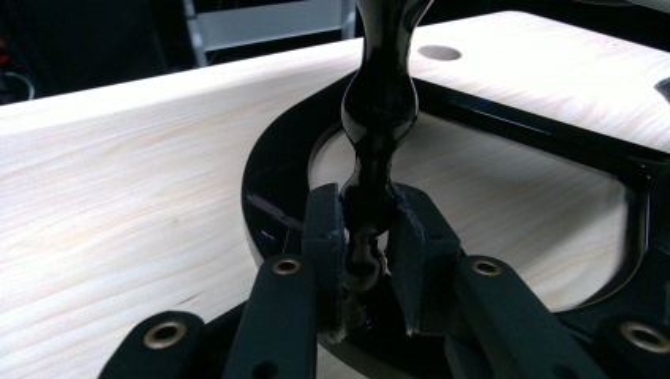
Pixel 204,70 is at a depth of 34.3 centimetres.
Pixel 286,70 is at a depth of 34.6 centimetres.
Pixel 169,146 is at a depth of 24.6 centimetres.
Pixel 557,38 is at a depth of 44.1 centimetres.
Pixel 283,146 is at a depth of 21.5 centimetres.
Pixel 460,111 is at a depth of 27.5 centimetres.
